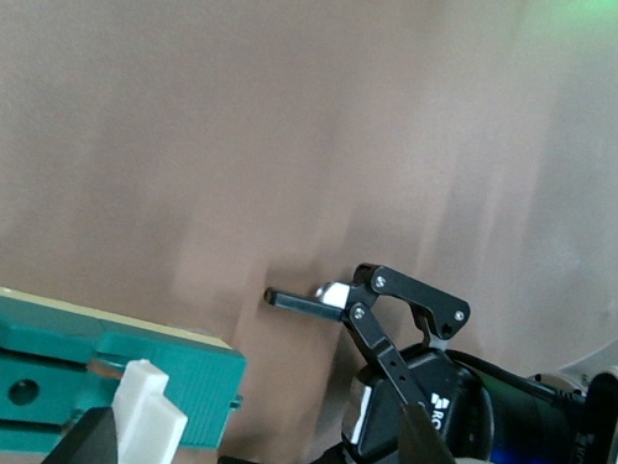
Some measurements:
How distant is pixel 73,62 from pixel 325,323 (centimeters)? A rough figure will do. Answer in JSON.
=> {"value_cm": 18}
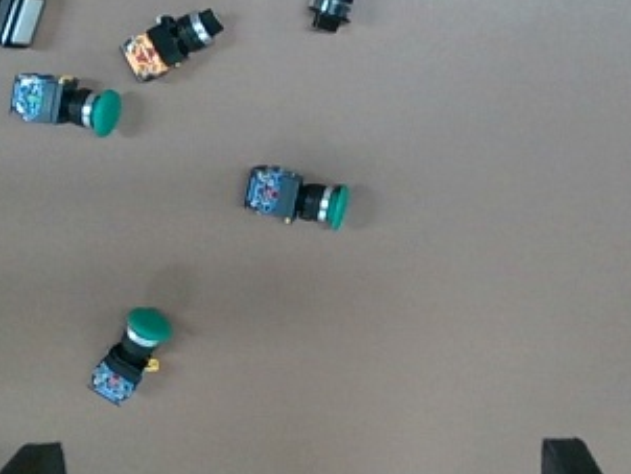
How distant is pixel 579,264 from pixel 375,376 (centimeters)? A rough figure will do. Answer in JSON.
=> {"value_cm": 20}
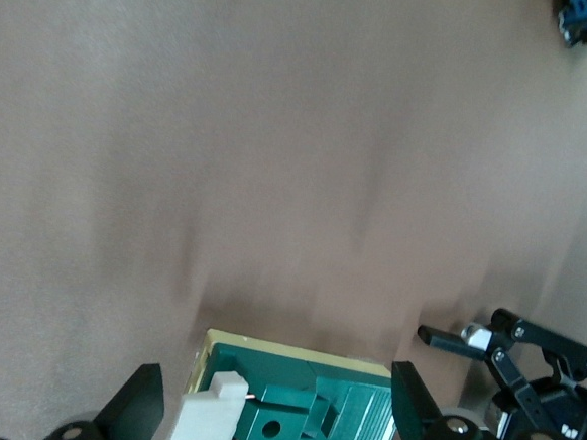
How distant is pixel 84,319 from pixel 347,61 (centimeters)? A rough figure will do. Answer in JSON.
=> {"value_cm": 18}
